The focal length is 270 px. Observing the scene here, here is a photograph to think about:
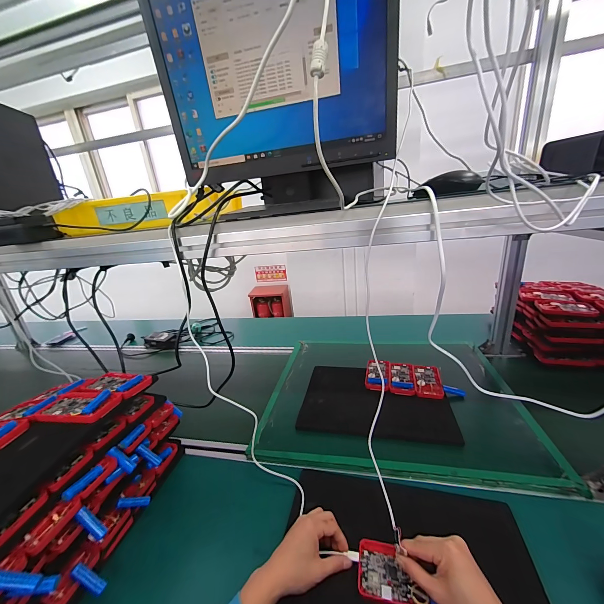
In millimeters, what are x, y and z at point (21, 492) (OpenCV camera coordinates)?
(-355, 241, 339)

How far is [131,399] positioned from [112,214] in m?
0.47

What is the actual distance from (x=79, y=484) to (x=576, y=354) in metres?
1.15

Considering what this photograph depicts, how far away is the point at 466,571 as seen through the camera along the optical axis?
299 millimetres

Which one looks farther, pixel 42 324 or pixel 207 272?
pixel 42 324

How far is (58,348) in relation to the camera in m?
1.34

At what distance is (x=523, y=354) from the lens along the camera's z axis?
0.83 m

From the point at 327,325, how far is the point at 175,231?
64.68 inches

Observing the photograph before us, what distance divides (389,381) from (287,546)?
44.1 centimetres

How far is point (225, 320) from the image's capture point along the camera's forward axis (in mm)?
2238

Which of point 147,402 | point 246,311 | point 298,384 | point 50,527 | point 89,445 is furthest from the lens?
point 246,311

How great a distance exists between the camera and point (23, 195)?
2.343 ft

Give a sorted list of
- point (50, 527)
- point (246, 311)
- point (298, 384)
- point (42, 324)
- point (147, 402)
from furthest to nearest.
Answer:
point (246, 311)
point (42, 324)
point (298, 384)
point (147, 402)
point (50, 527)

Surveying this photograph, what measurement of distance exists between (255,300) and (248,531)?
2.16m

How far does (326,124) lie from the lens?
1.399 feet

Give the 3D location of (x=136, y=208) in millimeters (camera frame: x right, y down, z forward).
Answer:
(-414, -235, 671)

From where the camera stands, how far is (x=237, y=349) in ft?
3.39

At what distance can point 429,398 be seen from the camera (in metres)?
0.65

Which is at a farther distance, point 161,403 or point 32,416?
point 161,403

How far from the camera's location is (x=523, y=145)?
0.66 meters

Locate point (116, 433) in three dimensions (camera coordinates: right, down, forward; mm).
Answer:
(-316, 225, 458)

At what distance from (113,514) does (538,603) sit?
622mm

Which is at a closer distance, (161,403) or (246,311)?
(161,403)
